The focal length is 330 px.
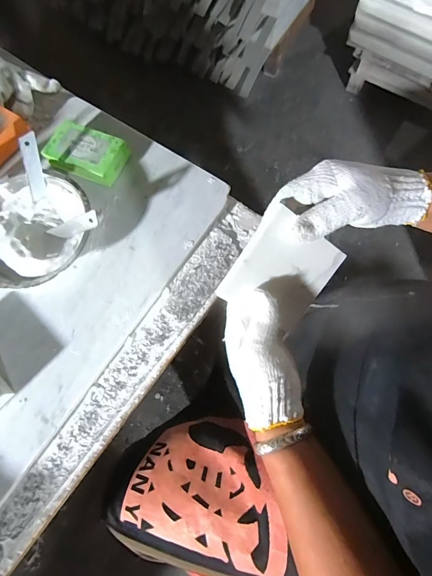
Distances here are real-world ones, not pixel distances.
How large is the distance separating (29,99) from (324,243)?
48.7cm

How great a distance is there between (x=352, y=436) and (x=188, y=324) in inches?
8.22

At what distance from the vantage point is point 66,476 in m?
0.366

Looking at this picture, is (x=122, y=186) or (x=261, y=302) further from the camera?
(x=122, y=186)

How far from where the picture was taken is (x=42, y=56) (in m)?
2.124

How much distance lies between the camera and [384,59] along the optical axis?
1274 mm

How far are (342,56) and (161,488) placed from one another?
5.960ft

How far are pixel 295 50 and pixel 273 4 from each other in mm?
403

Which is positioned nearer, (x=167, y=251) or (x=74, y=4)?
(x=167, y=251)

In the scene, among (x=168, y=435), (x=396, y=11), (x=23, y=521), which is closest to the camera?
(x=23, y=521)

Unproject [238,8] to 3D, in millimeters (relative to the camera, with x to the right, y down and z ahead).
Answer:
(82, -1026, 1153)

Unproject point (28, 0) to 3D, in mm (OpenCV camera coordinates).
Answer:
(-1108, -1702, 1888)

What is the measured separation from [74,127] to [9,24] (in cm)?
229.7

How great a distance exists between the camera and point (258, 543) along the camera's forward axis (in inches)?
14.83

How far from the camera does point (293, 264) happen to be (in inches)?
12.36

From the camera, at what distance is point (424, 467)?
19.4 centimetres

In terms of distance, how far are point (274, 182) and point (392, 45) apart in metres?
0.672

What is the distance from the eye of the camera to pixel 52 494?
361 millimetres

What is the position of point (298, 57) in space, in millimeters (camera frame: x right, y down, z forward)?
(405, -1136, 1549)

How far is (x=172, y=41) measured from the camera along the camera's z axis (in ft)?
4.483

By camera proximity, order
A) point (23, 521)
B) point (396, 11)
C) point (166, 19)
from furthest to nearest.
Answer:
point (166, 19), point (396, 11), point (23, 521)

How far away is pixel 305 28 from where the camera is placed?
1580mm

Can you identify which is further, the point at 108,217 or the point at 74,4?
the point at 74,4
